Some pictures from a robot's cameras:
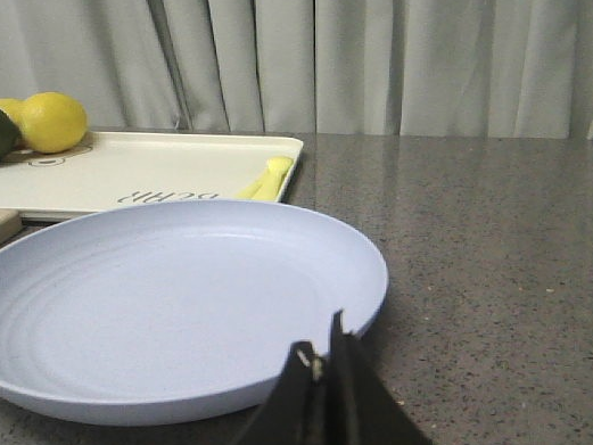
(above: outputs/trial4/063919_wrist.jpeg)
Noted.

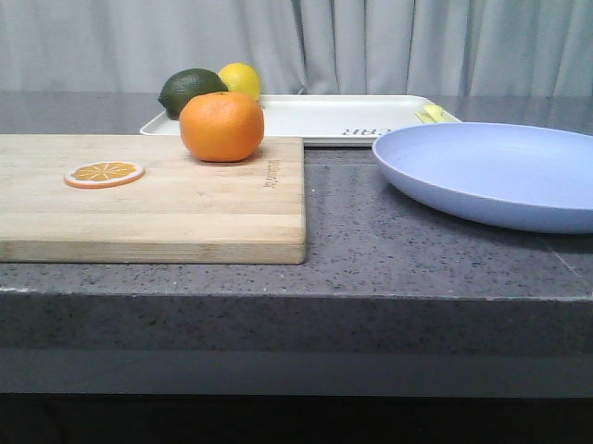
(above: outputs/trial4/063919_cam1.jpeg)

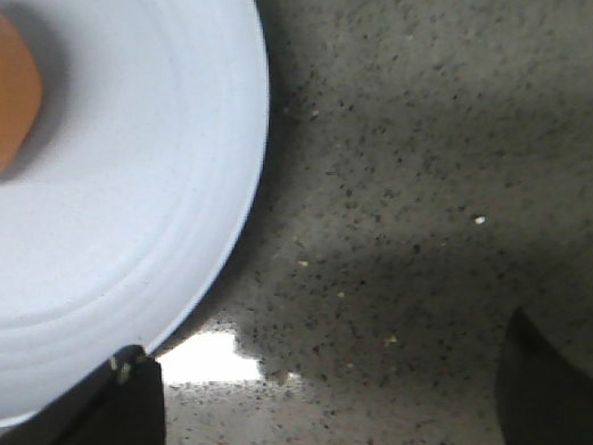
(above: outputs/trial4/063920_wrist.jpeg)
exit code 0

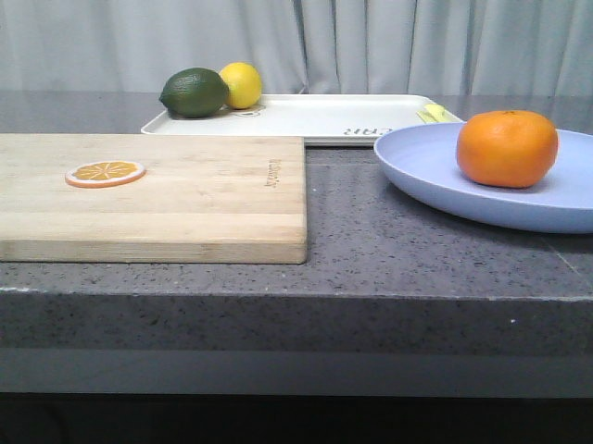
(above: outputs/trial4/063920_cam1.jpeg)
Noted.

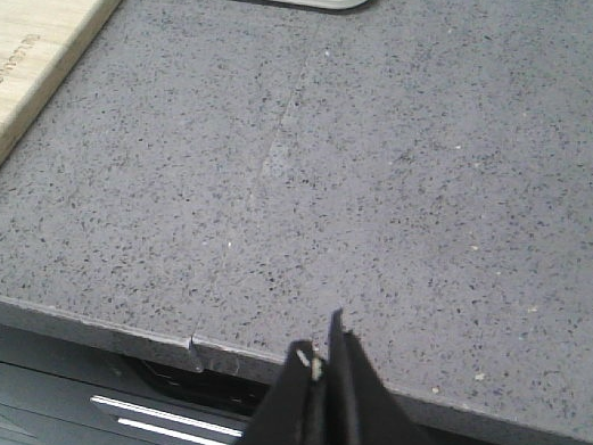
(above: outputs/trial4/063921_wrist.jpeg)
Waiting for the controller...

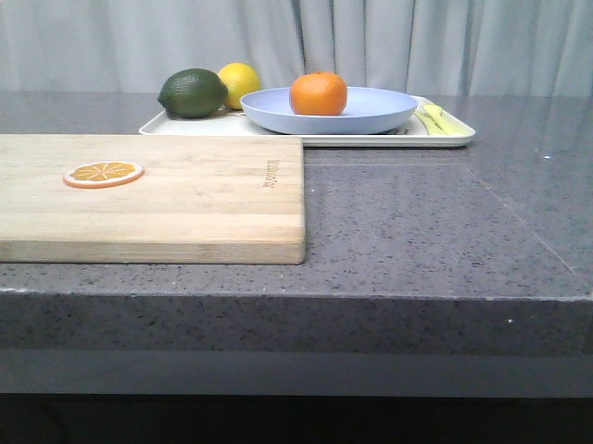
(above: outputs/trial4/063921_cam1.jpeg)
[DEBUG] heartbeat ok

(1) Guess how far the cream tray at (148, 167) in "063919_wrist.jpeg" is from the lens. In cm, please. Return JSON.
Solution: {"result_cm": 60.2}
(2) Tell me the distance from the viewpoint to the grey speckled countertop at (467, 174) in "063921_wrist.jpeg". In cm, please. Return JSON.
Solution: {"result_cm": 33.4}
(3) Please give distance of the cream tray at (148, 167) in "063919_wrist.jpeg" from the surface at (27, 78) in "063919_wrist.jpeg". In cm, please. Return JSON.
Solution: {"result_cm": 31.0}
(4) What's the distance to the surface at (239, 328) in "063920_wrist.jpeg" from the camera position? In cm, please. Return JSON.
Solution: {"result_cm": 21.8}
